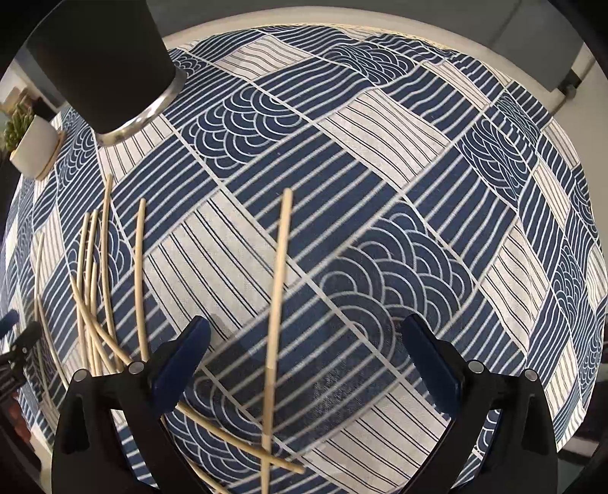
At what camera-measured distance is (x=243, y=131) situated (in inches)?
5.11

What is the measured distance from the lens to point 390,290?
0.349ft

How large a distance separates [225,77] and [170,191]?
11.4cm

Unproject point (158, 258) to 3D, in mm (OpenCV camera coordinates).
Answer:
(-79, 3, 111)

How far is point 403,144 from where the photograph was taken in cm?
12.6

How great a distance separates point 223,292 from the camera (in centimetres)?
10.7

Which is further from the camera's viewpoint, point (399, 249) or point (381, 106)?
point (381, 106)

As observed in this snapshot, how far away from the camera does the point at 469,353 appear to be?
97 mm

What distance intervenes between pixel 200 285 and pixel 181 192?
57 mm

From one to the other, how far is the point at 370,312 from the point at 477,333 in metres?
0.069

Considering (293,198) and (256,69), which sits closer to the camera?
(293,198)

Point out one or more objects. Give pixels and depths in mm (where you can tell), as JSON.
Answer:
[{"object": "cup", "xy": [102, 61]}, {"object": "single chopstick", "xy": [277, 296], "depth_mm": 106}]

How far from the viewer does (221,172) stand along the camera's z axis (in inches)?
4.83

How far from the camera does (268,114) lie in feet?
0.435

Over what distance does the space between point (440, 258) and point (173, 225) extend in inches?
5.78

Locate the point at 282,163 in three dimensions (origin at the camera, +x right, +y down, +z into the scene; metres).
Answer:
(-0.011, -0.050, 0.123)

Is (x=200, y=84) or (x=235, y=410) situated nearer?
(x=235, y=410)

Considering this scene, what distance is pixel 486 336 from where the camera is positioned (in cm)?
9.9
